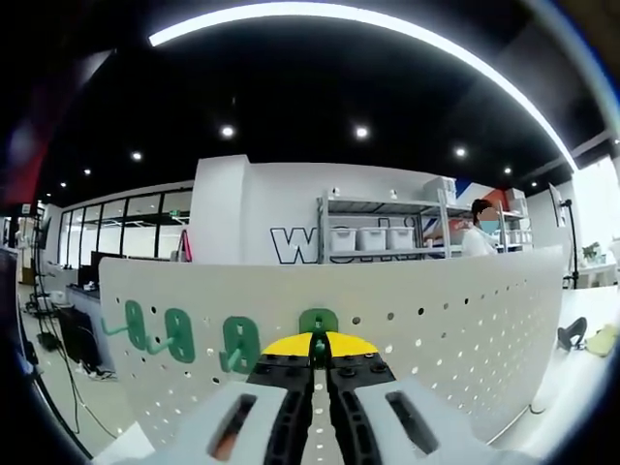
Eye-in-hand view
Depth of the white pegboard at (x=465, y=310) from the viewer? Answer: 0.4 ft.
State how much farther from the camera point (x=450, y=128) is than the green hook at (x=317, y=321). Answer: 6.8 ft.
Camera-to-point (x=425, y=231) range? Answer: 8.8 ft.
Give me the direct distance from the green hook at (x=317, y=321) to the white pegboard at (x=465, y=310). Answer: 0.4 ft.
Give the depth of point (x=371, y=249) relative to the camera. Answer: 6.8 ft.
